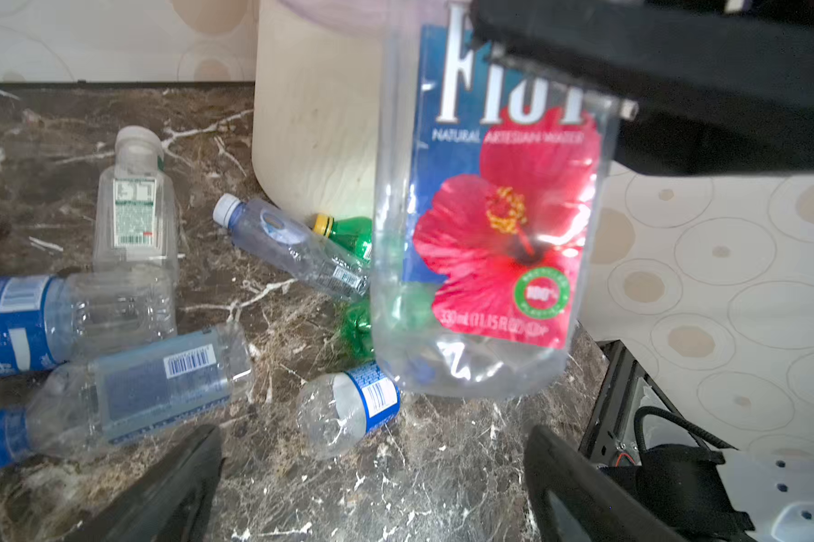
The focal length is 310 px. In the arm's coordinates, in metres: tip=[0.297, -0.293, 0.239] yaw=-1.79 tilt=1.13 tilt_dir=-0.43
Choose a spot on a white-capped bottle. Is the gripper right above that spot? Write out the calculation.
White-capped bottle: at (135, 227)
Where the gripper would land: (261, 483)
Gap right in the picture ~ -0.144 m
Gap up in the picture ~ 0.164 m
Picture right, in the arm's axes = (cos(yaw), sin(yaw)) = (cos(-1.79), sin(-1.79)) = (-0.217, -0.976)
Picture up, in the arm's axes = (-sin(yaw), cos(yaw)) = (0.976, -0.217)
Move = gap right * picture right + gap up * picture up = -0.144 * (-0.217, -0.976) + 0.164 * (0.976, -0.217) = (0.191, 0.105) m
New position = tip + move = (0.297, -0.293) + (0.191, 0.105) = (0.488, -0.188) m
Distance to move = sqrt(0.191**2 + 0.105**2) = 0.218 m
Lined up (within 0.02 m)? 0.218 >= 0.02, so no
